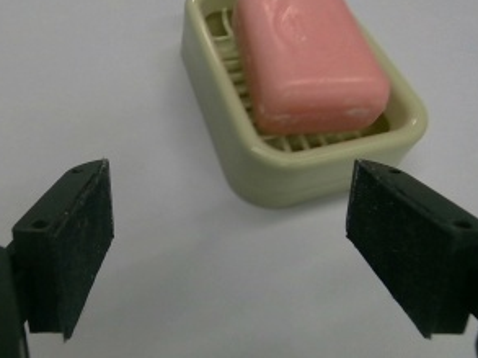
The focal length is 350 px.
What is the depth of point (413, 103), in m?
0.151
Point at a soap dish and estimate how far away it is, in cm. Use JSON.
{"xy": [284, 170], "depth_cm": 13.5}
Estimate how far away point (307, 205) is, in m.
0.157
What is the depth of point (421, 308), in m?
0.074
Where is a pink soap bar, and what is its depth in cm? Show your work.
Location: (318, 84)
Edges: (245, 71), (366, 43)
Size in the image = sqrt((366 - 245)**2 + (71 - 43)**2) = 124 px
Physical size ~ 5.3 cm
Depth = focal length * physical size / size in the image = 350 * 5.3 / 124 = 15.0 cm
